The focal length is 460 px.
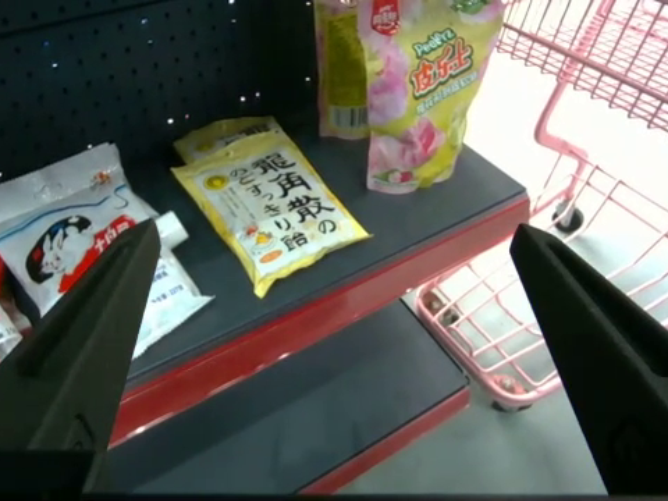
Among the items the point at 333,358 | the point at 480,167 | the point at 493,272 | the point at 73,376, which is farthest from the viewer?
the point at 493,272

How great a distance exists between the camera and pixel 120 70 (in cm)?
46.5

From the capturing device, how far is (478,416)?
87.0 centimetres

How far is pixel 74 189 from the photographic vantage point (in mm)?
426

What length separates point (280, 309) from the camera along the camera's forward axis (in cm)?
40.6

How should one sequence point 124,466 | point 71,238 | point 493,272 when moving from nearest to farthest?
point 71,238
point 124,466
point 493,272

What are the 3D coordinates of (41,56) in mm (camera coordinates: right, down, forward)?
(-278, -184, 415)

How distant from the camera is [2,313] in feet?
1.110

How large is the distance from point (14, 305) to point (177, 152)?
25.0 cm

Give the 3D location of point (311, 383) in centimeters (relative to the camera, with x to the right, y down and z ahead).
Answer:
(-4.1, 22.8, 77.4)

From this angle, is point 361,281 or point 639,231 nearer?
point 361,281

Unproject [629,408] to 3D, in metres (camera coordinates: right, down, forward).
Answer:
(0.051, 0.028, 0.082)

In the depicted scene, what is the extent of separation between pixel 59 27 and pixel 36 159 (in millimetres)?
141

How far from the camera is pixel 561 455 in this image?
84.1 cm

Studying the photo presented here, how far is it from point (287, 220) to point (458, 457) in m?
0.602

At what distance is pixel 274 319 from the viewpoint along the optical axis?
0.405 m

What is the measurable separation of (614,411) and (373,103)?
39.4 centimetres

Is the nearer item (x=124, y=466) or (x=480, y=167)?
(x=480, y=167)

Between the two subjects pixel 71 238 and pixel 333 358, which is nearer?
pixel 71 238

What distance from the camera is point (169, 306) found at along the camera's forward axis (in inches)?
14.91

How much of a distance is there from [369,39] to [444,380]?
590 mm

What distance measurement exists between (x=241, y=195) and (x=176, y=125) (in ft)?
0.525

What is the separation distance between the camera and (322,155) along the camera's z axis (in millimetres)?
555
